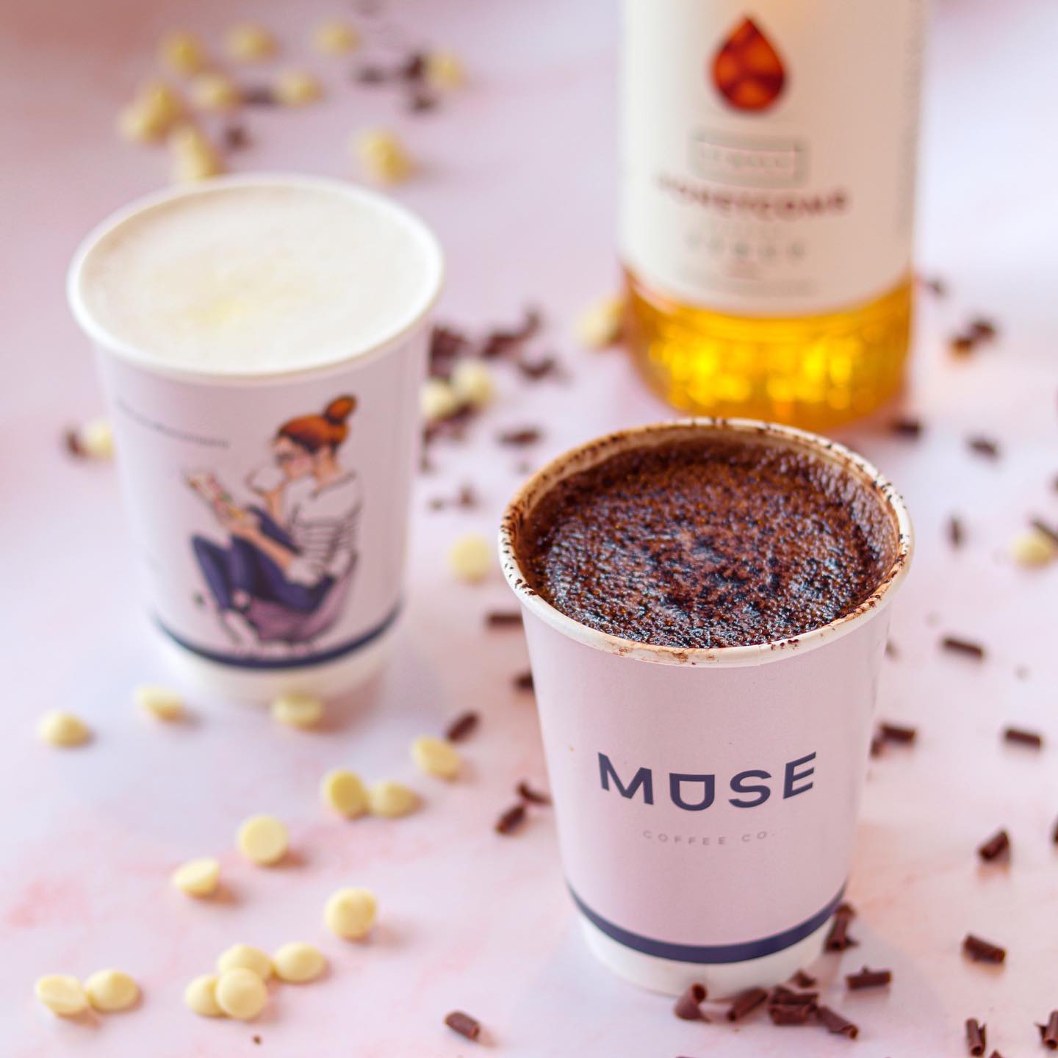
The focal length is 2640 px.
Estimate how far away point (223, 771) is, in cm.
60.7
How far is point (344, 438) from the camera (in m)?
0.578
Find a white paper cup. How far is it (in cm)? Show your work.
Position in the image: (699, 732)
Opposite edges: (702, 419), (715, 995)
Apparent size = √((715 - 702)² + (995 - 419)²) = 576 px
Physical size ≈ 11.1 cm
Distance from the camera = focal length × physical size / apparent size = 2640 × 11.1 / 576 = 50.9 cm
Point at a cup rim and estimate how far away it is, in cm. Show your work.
Position in the image: (721, 652)
Opposite edges: (499, 541), (912, 547)
Apparent size = √((912 - 499)² + (547 - 541)²) = 413 px
Physical size ≈ 7.9 cm
Distance from the camera = focal length × physical size / apparent size = 2640 × 7.9 / 413 = 50.5 cm
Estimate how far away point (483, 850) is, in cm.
58.4
